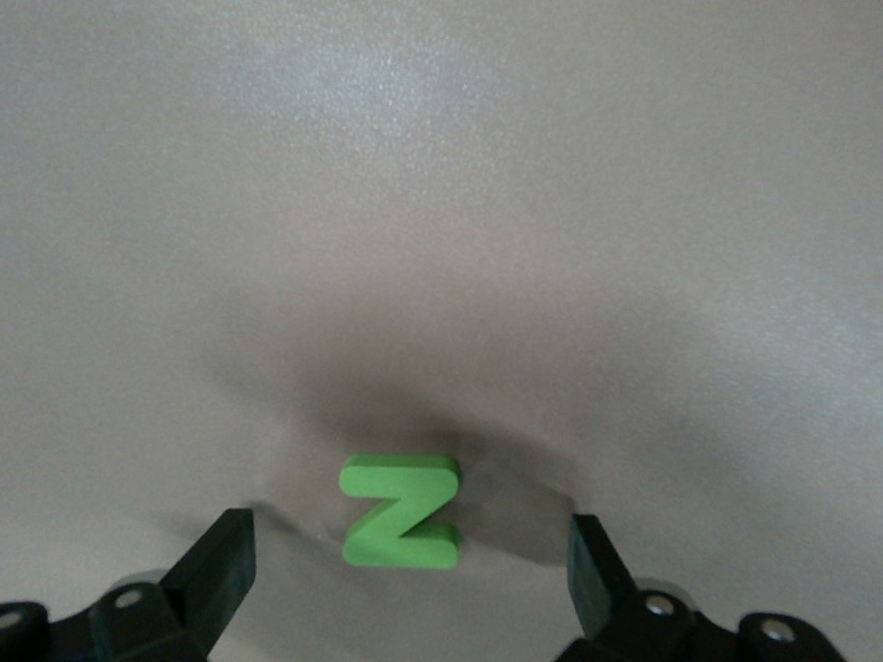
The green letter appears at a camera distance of 0.144 m.
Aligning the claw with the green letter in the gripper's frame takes 0.004 m left and 0.010 m up.
